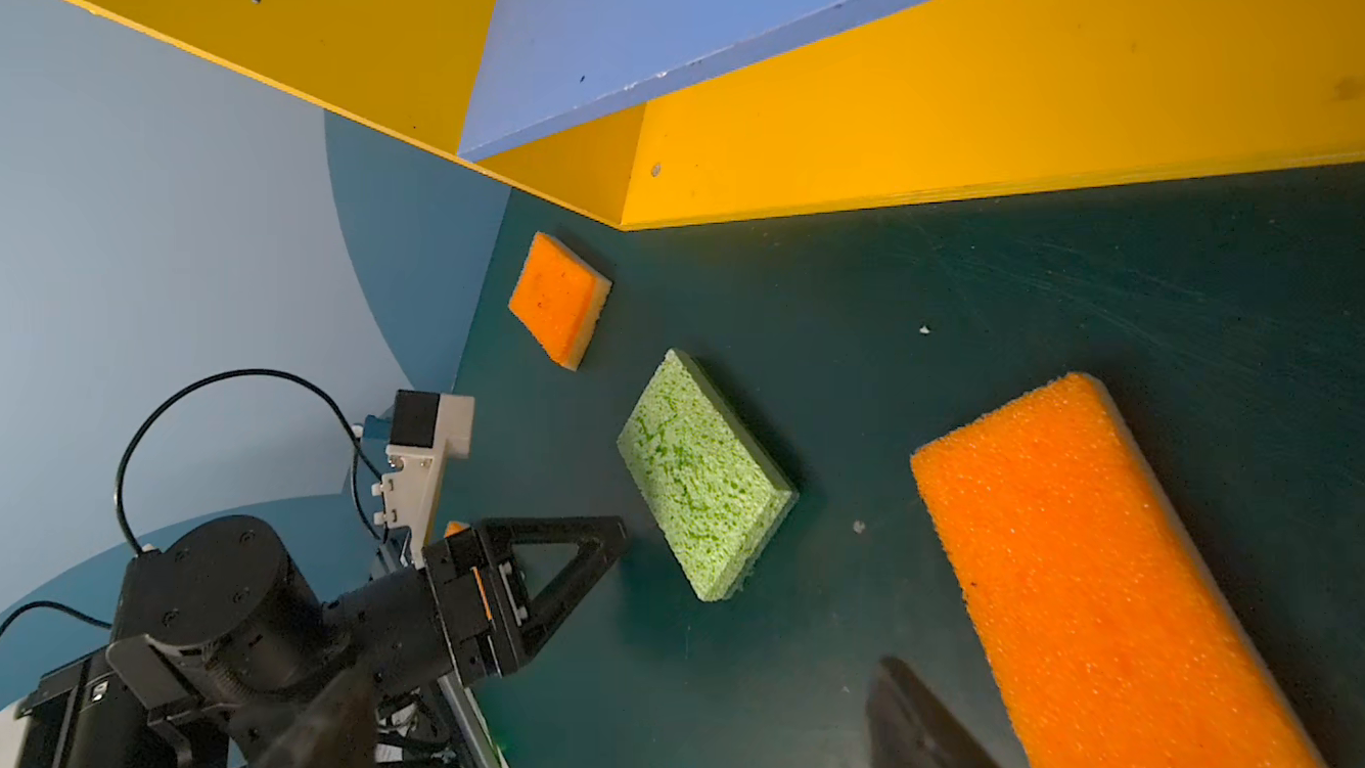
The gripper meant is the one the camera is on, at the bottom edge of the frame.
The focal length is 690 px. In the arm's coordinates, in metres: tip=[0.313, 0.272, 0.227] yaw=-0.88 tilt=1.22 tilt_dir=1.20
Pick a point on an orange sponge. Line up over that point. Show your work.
Orange sponge: at (1148, 709)
Spot straight below the gripper: (1140, 697)
Offset right in the picture ≈ 0.001 m
Offset up in the picture ≈ -0.002 m
Picture right, in the arm's axes = (cos(yaw), sin(yaw)) = (cos(-0.88), sin(-0.88)) = (0.637, -0.771)
Picture up, in the arm's axes = (-sin(yaw), cos(yaw)) = (0.771, 0.637)
Move = offset right · picture right + offset up · picture up = 0.001 · (0.637, -0.771) + (-0.002) · (0.771, 0.637) = (-0.001, -0.002) m
New position = tip + move = (0.313, 0.272) + (-0.001, -0.002) = (0.312, 0.270) m
Length of the move = √((-0.001)² + (-0.002)²) = 0.002 m
Lined up before the move (within 0.02 m)? 0.002 < 0.02, so yes
